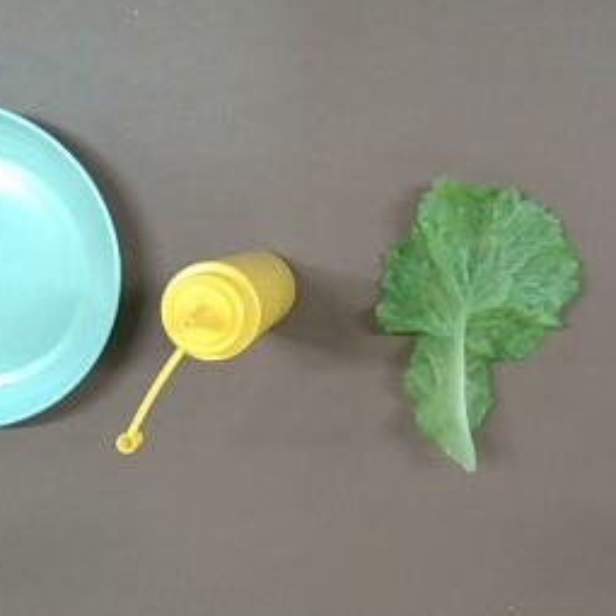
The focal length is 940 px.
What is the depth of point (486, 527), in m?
0.61
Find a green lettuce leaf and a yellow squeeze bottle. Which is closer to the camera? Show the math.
Green lettuce leaf: pixel (479, 286), depth ≈ 56.6 cm
Yellow squeeze bottle: pixel (221, 305), depth ≈ 43.4 cm
Compare the depths: 43.4 < 56.6
Closer to the camera: yellow squeeze bottle
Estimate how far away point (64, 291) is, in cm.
57.7
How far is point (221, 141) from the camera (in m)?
0.57
